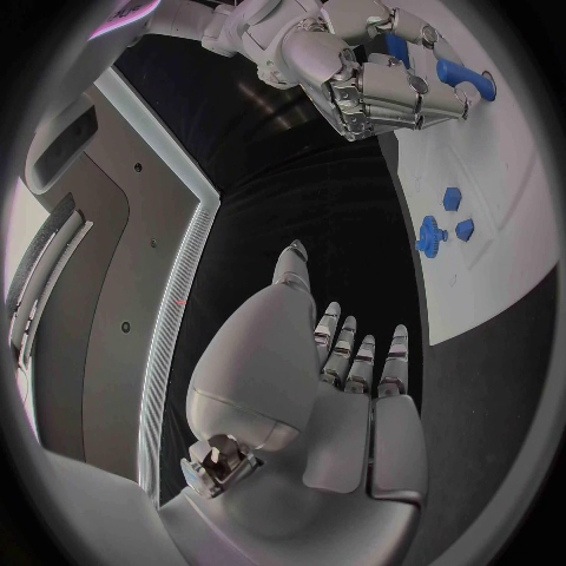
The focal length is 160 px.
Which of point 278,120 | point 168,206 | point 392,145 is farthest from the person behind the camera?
point 168,206

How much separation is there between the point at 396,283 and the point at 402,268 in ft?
0.214

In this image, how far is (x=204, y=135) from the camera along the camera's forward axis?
1143mm

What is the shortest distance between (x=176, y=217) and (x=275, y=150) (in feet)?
3.596

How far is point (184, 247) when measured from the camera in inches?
56.47

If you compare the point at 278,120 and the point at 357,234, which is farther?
the point at 278,120

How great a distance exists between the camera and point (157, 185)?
1123mm

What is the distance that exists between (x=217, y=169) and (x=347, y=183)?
4.587ft

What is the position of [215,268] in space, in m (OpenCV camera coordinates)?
(-0.607, -0.116, 1.326)

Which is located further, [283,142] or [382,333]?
[283,142]

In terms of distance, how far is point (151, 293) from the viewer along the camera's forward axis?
45.92 inches

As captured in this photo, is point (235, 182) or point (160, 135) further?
point (235, 182)

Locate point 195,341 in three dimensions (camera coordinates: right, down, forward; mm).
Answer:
(-738, 375, 1173)

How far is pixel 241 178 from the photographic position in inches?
61.41

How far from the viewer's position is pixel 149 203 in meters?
1.078

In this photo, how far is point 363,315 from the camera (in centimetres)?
62.1

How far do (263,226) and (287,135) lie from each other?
2.065 ft

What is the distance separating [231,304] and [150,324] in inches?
35.19

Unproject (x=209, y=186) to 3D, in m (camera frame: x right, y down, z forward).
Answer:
(-0.902, -0.942, 1.665)

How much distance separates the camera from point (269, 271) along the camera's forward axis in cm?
97.5

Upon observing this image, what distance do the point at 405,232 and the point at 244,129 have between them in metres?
1.306

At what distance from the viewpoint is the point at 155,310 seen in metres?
1.197

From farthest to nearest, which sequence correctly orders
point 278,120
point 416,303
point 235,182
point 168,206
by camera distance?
point 235,182 → point 168,206 → point 278,120 → point 416,303
